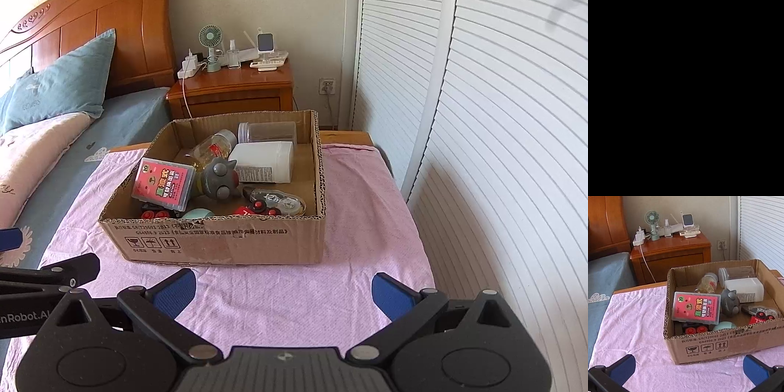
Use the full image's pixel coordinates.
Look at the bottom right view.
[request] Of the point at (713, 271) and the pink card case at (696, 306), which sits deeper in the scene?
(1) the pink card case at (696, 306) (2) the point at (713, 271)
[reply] (2) the point at (713, 271)
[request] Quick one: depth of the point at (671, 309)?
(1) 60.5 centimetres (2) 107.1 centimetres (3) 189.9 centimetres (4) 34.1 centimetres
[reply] (4) 34.1 centimetres
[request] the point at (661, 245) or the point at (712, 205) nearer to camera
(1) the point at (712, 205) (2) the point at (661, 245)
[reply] (2) the point at (661, 245)
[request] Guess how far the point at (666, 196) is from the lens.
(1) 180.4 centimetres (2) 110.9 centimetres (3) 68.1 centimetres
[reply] (2) 110.9 centimetres
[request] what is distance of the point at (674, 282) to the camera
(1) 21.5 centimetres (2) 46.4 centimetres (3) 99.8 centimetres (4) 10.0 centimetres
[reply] (2) 46.4 centimetres
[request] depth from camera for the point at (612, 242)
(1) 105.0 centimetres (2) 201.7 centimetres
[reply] (1) 105.0 centimetres
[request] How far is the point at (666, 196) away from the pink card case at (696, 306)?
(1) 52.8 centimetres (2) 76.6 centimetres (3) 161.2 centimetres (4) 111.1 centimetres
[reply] (4) 111.1 centimetres
